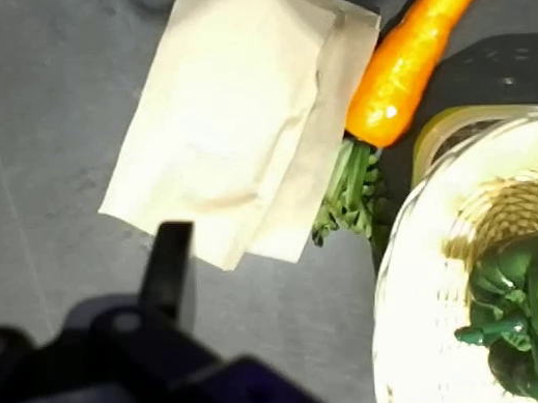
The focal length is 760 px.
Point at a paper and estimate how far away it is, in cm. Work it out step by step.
Location: (232, 140)
Endpoints: (145, 84), (336, 154)
Size in the image = √((336 - 145)² + (154 - 84)²) = 203 px
Real size ≈ 11.8 cm
Depth = focal length · real size / size in the image = 760 · 11.8 / 203 = 44.2 cm
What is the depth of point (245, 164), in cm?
42.9
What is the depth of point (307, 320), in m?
0.48
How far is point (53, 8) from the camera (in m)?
0.44
